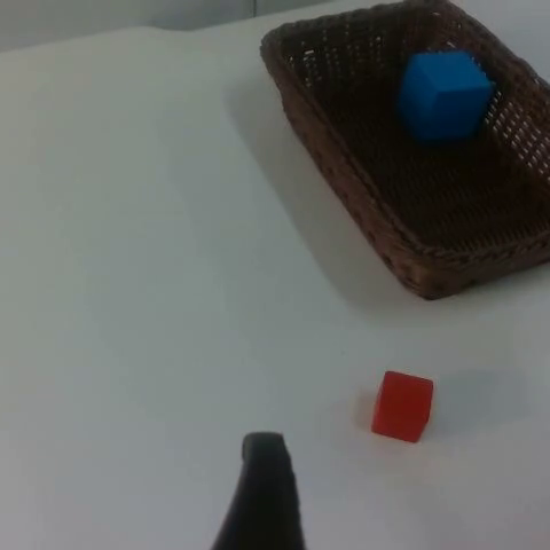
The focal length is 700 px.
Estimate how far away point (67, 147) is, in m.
0.640
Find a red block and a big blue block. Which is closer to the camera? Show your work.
Red block: pixel (402, 407), depth ~ 43.2 cm
Big blue block: pixel (442, 94), depth ~ 57.1 cm
Comparison: 43.2 < 57.1
Answer: red block
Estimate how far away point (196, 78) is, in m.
0.705
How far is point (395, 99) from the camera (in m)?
0.658
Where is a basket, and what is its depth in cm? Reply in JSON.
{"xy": [356, 172], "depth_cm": 50.6}
